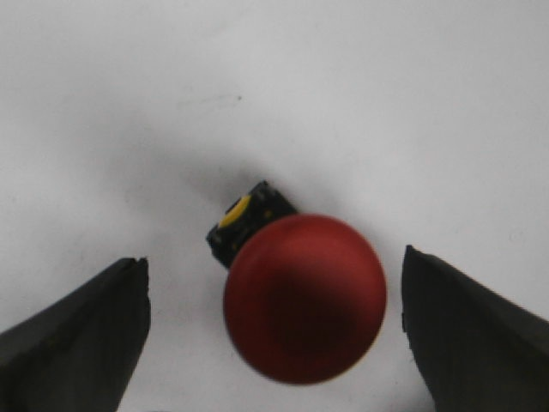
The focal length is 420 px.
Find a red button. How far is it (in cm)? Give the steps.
Pixel: (305, 292)
Edges: (304, 215), (304, 383)
Size in pixels = 383 - 215 = 168 px
True size ~ 3.8 cm
Depth = focal length * true size / size in pixels = 420 * 3.8 / 168 = 9.5 cm
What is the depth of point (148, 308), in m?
0.114
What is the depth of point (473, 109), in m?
0.183
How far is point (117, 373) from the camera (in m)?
0.093
